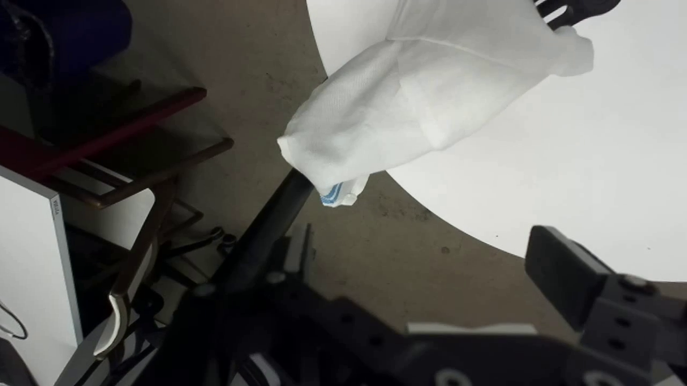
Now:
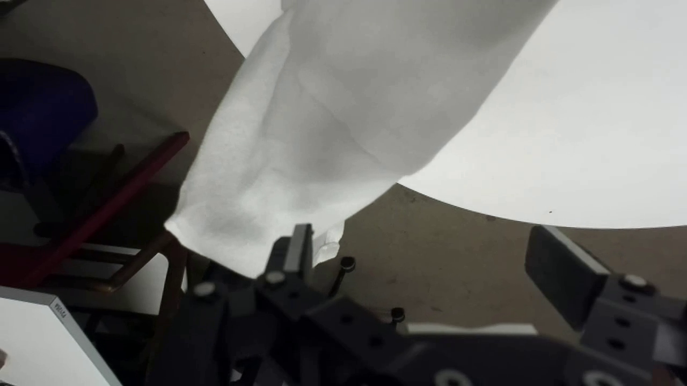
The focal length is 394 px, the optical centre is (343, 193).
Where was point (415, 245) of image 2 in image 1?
[373, 255]
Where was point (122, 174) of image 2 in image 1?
[129, 108]
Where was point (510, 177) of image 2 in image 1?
[477, 200]
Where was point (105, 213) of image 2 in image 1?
[115, 136]
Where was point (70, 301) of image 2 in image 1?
hidden
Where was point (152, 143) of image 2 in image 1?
[169, 90]
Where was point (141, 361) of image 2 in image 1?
[94, 283]
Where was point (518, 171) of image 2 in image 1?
[483, 197]
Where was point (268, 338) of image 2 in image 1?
on the gripper
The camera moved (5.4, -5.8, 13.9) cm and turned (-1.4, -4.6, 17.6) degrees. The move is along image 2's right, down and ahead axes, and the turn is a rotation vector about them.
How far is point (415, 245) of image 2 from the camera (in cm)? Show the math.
Same point in image 1: (373, 255)
Lens distortion: small
Corrected for the turn = (373, 255) rotated by (1.4, 4.6, -17.6) degrees = (421, 229)
Shift in y = 229 - 245 = -16 px
Pixels from centre = 229 - 193 = 36 px
Depth = (focal length × move down - pixels from centre × move ahead) / shift = (394 × (-5.8) - 36 × 13.9) / (-16) = (-2285.2 - 500.4) / (-16) = -2785.6 / (-16) = 174.1 cm
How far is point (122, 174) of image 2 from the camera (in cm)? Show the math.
Same point in image 1: (129, 108)
Lens distortion: small
Corrected for the turn = (129, 108) rotated by (1.4, 4.6, -17.6) degrees = (151, 163)
Shift in x = 151 - 122 = 29 px
Pixels from centre = 151 - 343 = -192 px
Depth = (focal length × move right - pixels from centre × move ahead) / shift = (394 × 5.4 - (-192) × 13.9) / 29 = (2127.6 - (-2668.8)) / 29 = 4796.4 / 29 = 165.4 cm
